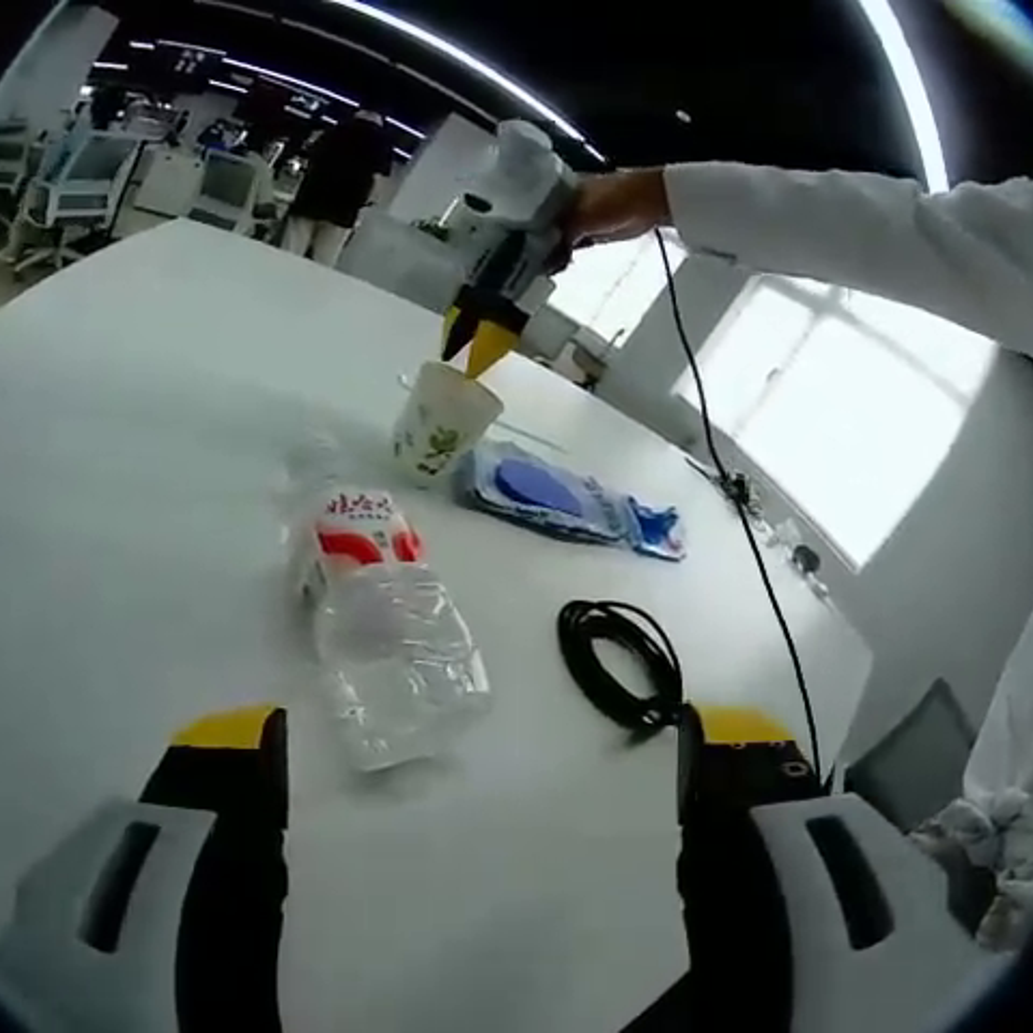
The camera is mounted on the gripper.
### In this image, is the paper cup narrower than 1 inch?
no

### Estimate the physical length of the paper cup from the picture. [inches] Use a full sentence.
From one end to the other, the paper cup is roughly 3.3 inches.

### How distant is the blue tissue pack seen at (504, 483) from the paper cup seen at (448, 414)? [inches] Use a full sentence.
The straight-line distance between the paper cup seen at (448, 414) and the blue tissue pack seen at (504, 483) is 4.7 inches.

